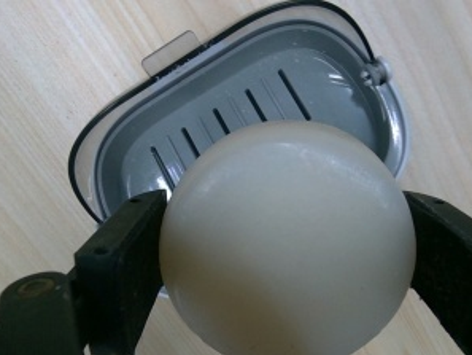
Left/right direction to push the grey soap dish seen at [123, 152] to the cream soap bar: right.
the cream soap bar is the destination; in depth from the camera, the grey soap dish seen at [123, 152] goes closer
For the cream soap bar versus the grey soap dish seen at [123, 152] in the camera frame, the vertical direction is down.
